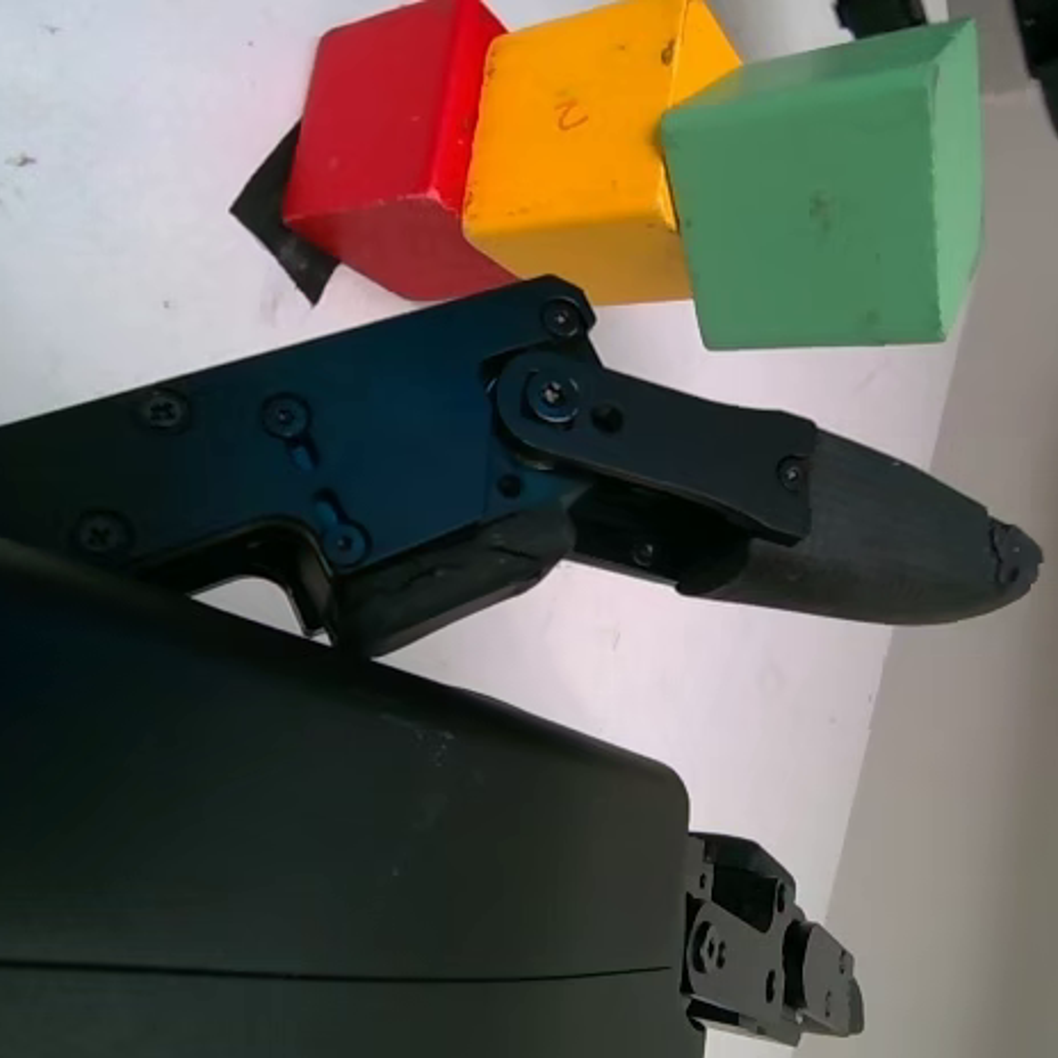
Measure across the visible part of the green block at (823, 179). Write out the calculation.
Real span ≈ 5.3 cm
Edges: (817, 51), (833, 345)
Span in pixels = √((833 − 817)² + (345 − 51)²) = 294 px
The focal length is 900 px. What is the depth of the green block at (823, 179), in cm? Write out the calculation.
Distance from the camera = focal length × real span / span in pixels = 900 × 5.3 / 294 = 16.2 cm
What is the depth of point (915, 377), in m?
0.75
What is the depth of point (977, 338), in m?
1.06
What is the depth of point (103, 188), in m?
0.17
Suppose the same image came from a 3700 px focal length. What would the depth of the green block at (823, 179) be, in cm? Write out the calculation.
Distance from the camera = focal length × real span / span in pixels = 3700 × 5.3 / 294 = 66.7 cm
